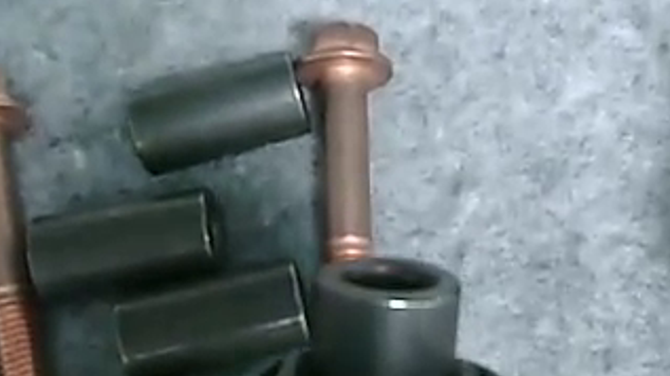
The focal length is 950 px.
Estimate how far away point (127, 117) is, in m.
0.198
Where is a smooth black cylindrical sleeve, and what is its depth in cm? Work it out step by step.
Pixel: (195, 117)
Opposite edges: (130, 134), (301, 88)
Span in the image = sqrt((301 - 130)^2 + (134 - 88)^2) = 177 px
True span: about 3.4 cm
Distance from the camera = focal length * true span / span in the image = 950 * 3.4 / 177 = 18.2 cm
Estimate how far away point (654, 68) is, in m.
0.202
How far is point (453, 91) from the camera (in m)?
0.201
